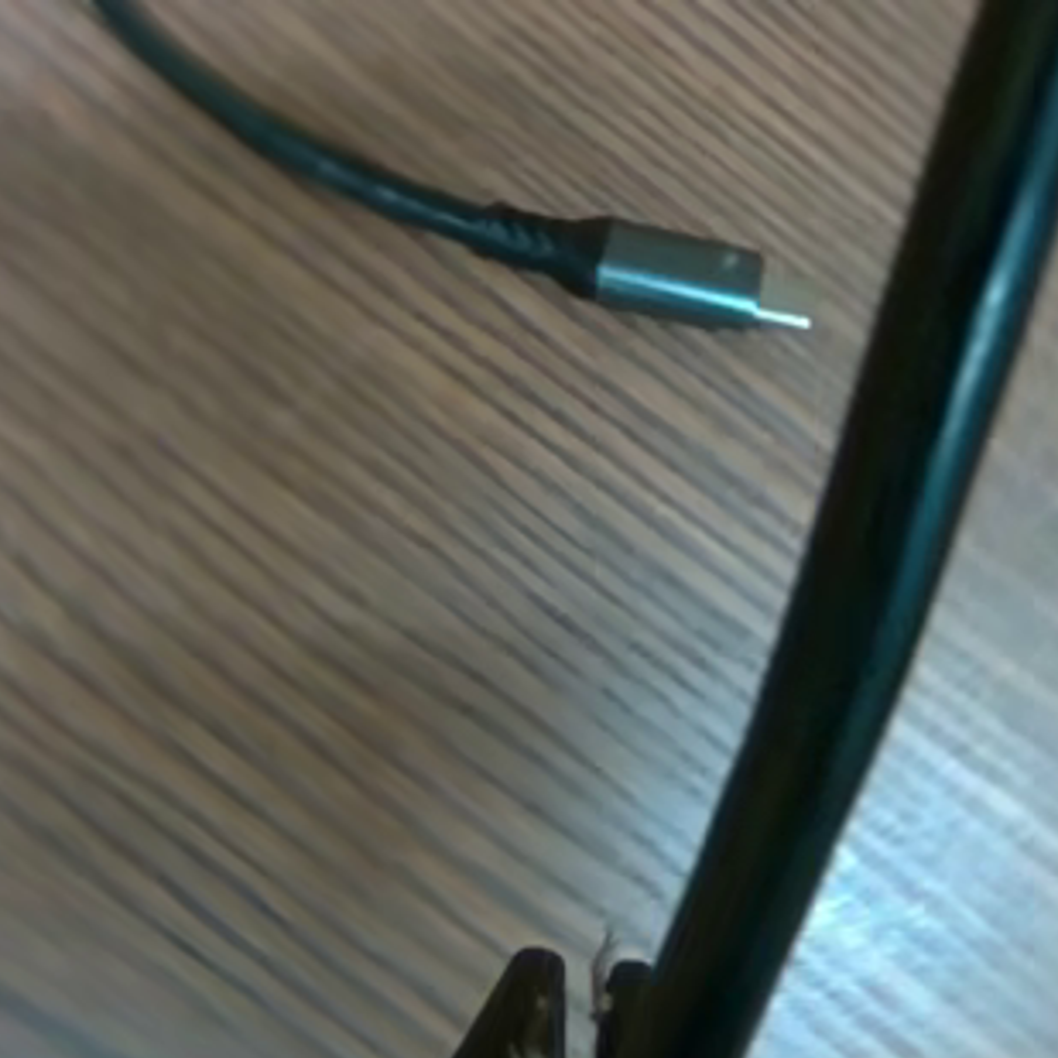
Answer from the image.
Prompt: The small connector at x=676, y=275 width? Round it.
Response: 1 centimetre

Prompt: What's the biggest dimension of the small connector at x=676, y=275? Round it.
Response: 3 centimetres

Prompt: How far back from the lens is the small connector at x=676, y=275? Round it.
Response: 15 centimetres

